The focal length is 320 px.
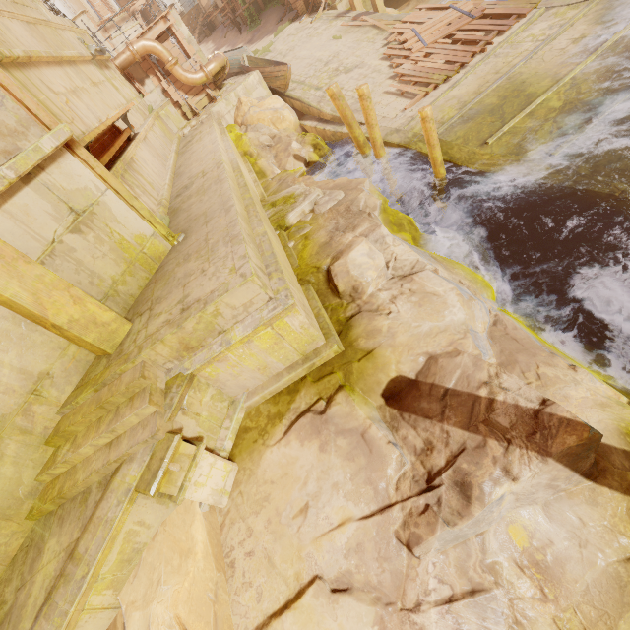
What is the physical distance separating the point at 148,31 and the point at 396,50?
410 inches

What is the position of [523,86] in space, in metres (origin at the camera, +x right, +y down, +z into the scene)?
(5.31, -5.84, 8.04)

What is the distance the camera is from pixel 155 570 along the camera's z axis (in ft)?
10.1

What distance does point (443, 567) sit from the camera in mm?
2748

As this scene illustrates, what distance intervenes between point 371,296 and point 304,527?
297 cm

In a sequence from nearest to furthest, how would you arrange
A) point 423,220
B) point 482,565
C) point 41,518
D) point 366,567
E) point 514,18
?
point 482,565 < point 366,567 < point 41,518 < point 423,220 < point 514,18

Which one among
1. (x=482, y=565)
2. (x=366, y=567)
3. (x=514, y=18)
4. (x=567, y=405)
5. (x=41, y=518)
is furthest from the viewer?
(x=514, y=18)

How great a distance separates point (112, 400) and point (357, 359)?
293 centimetres

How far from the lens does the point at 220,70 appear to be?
14.7m

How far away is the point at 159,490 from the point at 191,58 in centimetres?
1800

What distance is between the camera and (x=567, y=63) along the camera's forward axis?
25.4ft

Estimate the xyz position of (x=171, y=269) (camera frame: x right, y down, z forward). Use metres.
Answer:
(-2.18, -0.70, 4.79)

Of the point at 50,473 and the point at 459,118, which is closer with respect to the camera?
the point at 50,473

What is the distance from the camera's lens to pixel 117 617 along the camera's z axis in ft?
9.59

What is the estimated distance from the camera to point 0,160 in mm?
3652

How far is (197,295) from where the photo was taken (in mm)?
3828

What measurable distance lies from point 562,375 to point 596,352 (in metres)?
1.62

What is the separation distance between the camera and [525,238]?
21.4ft

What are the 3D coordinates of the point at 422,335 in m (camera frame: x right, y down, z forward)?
(1.34, 0.25, 3.92)

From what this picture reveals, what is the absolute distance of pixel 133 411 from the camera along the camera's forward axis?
11.3 ft

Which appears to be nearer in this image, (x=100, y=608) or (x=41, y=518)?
(x=100, y=608)

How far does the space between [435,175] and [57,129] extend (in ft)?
23.9
